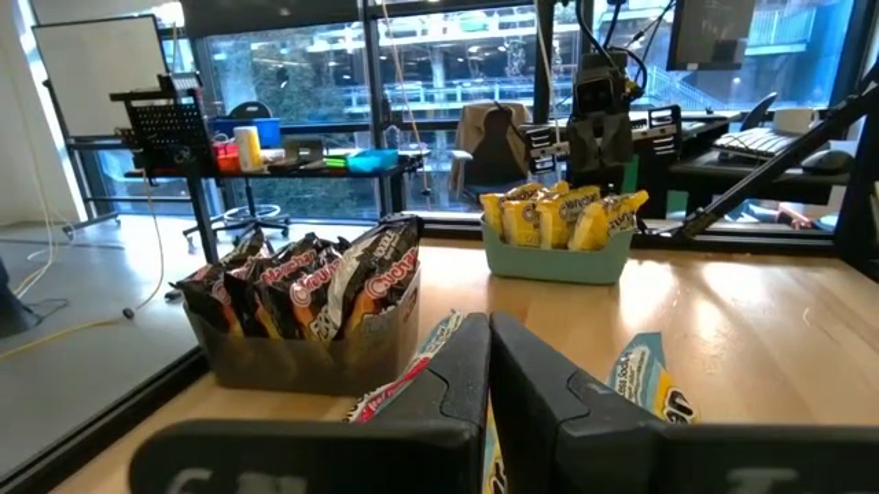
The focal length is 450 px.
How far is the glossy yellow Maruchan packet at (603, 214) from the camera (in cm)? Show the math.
Real size ≈ 4.7 cm
Endpoints: (596, 202), (616, 233)
Size in pixels = sqrt((616 - 596)^2 + (233 - 202)^2) = 37 px
Depth = focal length * real size / size in pixels = 450 * 4.7 / 37 = 57.2 cm
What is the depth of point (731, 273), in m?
0.61
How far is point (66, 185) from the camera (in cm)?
395.6
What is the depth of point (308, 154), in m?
2.29
